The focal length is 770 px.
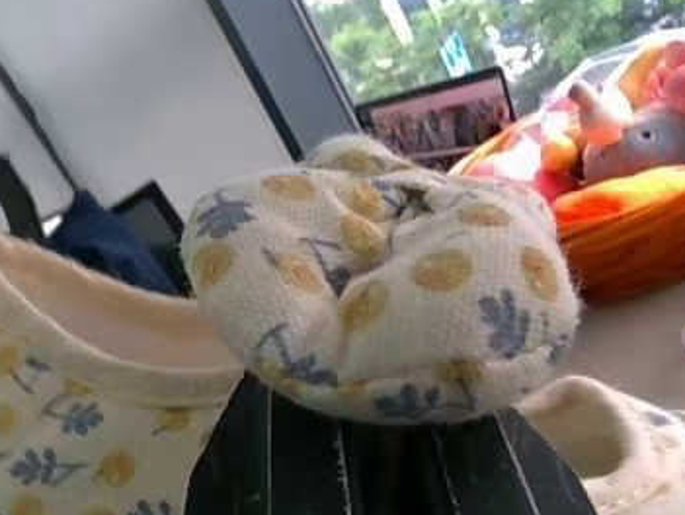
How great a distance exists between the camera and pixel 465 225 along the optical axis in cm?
7.4

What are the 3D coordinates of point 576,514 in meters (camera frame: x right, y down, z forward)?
(0.020, 0.022, 0.066)

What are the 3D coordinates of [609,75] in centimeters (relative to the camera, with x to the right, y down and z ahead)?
(18.2, -12.4, 54.6)

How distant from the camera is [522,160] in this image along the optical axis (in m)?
0.587

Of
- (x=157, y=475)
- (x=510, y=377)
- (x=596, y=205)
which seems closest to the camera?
(x=510, y=377)

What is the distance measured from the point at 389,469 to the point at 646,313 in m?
0.425

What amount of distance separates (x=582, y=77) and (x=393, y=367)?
21.09 inches

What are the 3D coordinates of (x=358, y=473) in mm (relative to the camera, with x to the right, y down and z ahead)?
(1, 19, 65)

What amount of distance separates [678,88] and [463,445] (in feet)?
1.604

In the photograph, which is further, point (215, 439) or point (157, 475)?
point (157, 475)

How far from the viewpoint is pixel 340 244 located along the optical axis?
80 millimetres

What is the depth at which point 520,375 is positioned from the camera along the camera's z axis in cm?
6.6

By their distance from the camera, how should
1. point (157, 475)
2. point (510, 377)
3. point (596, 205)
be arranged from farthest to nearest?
point (596, 205)
point (157, 475)
point (510, 377)

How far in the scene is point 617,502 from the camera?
14.9cm

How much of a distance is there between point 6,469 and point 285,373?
0.250 feet

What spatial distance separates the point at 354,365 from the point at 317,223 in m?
0.021

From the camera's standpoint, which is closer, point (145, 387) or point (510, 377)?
point (510, 377)

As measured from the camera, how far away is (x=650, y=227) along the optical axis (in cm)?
42.3

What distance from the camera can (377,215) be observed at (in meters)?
0.087

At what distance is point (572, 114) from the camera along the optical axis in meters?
0.539

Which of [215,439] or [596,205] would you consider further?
[596,205]

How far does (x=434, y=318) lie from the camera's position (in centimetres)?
6.5
